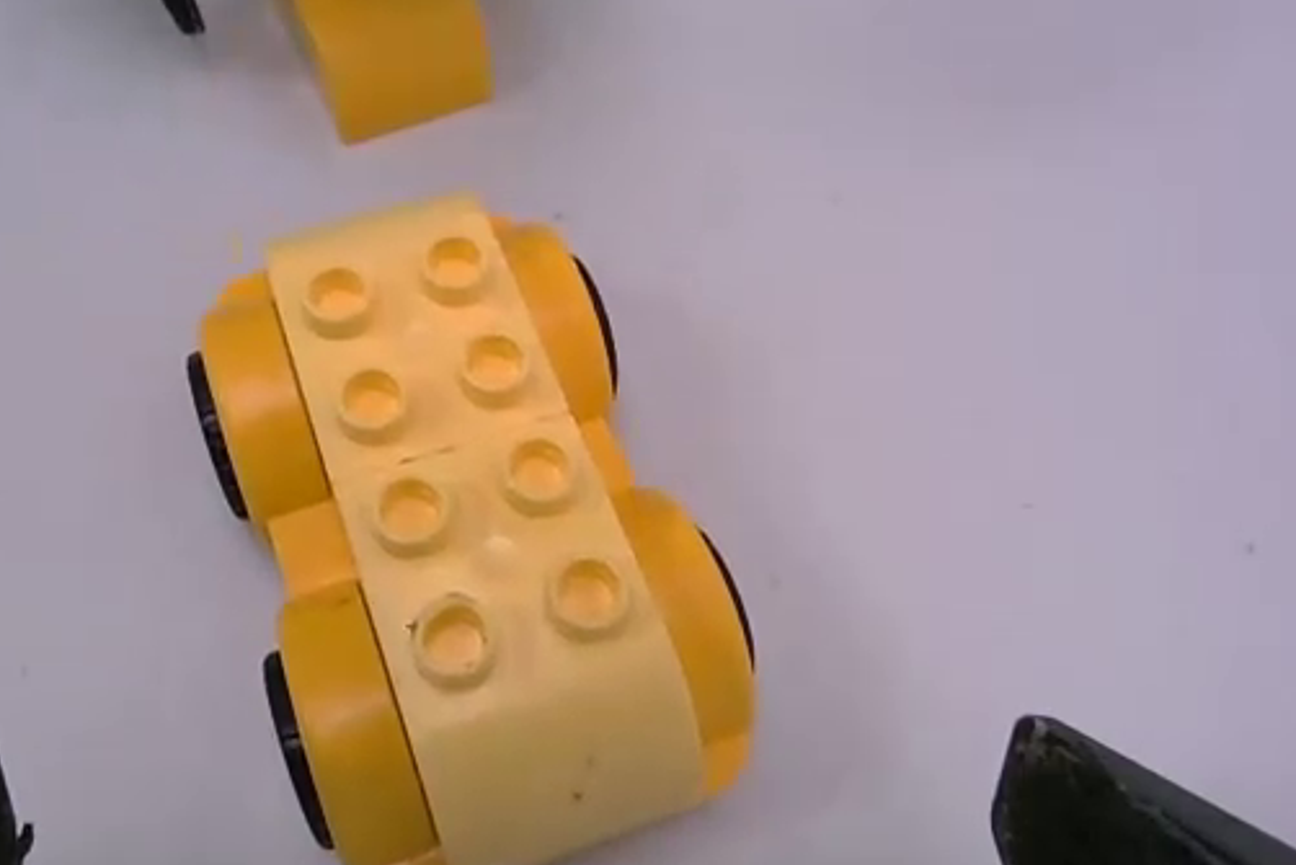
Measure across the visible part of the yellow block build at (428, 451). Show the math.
True size ≈ 8.6 cm
Endpoints: (346, 224), (574, 850)
Size in the image = sqrt((574 - 346)^2 + (850 - 224)^2) = 666 px
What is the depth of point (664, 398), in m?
0.174
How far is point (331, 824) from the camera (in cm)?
11.6
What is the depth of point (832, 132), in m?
0.204
